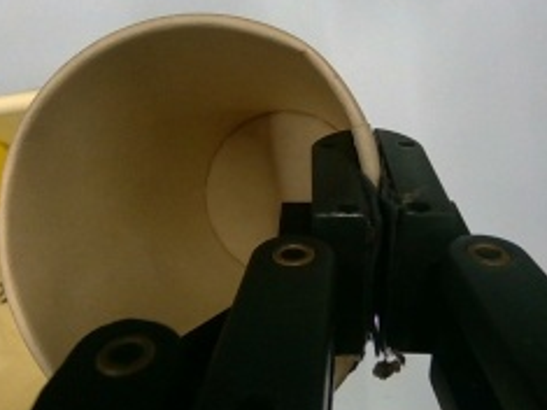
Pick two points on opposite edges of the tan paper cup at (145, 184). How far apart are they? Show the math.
Real size: about 7.2 cm
Endpoints: (3, 280), (327, 64)
Size in the image = sqrt((327 - 3)^2 + (280 - 64)^2) = 389 px
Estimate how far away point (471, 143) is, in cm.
32.6
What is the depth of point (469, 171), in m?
0.33
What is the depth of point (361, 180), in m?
0.09
